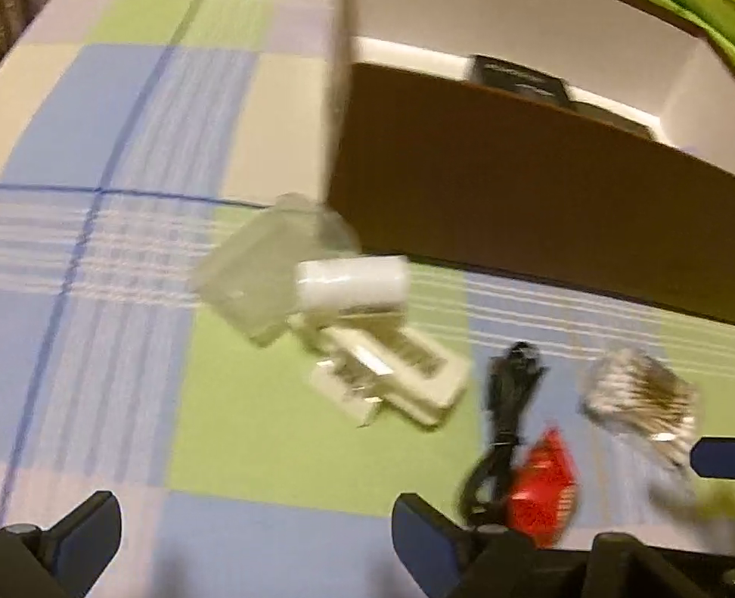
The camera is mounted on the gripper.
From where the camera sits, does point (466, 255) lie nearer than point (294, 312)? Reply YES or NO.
NO

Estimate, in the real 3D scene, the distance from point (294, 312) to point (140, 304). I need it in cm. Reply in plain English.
7.9 cm

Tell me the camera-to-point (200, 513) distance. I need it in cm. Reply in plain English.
I'd estimate 21.8 cm.

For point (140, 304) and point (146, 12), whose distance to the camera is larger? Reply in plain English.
Point (146, 12) is more distant.

